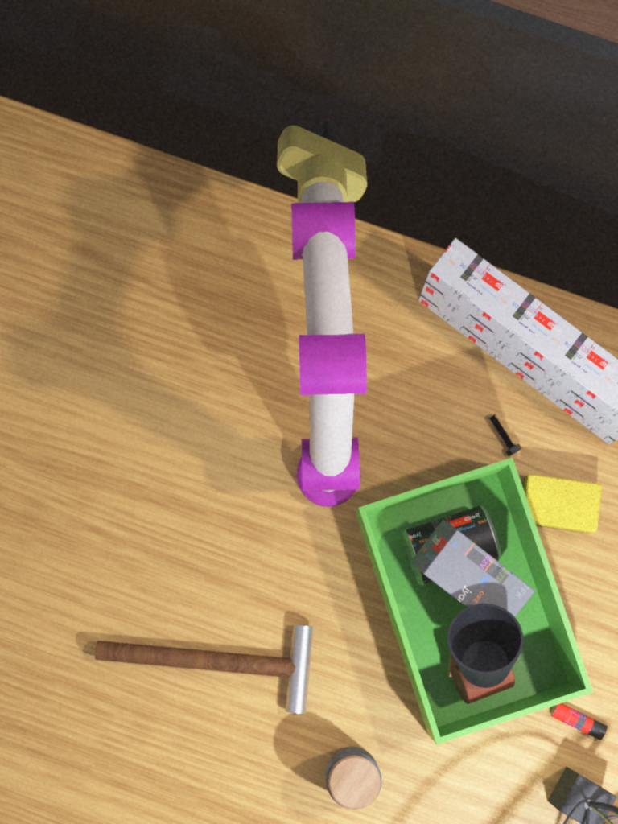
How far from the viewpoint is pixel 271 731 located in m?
1.86

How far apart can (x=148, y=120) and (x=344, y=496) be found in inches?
28.13

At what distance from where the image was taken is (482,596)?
1.76 meters

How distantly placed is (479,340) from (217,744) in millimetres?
623

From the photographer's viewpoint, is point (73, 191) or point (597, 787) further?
point (73, 191)

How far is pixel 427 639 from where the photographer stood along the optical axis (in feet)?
6.16

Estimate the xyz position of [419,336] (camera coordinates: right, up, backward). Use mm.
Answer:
(147, 100, -1932)

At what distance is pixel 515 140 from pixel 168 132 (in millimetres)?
681

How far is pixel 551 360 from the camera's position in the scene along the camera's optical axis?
174.5 centimetres

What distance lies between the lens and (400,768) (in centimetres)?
185.9

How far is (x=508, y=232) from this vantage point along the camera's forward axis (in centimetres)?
213.3

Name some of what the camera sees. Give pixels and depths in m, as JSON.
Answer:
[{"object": "bolt", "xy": [505, 437], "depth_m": 1.901}, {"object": "sponge", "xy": [563, 503], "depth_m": 1.865}]

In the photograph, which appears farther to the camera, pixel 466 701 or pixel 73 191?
pixel 73 191

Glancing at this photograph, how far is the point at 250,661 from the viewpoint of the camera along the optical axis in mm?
1852

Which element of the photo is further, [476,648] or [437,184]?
[437,184]

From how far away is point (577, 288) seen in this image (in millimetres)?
2292

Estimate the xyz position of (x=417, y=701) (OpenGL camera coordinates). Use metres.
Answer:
(0.139, -0.373, -1.868)

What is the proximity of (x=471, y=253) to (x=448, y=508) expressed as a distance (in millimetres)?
347
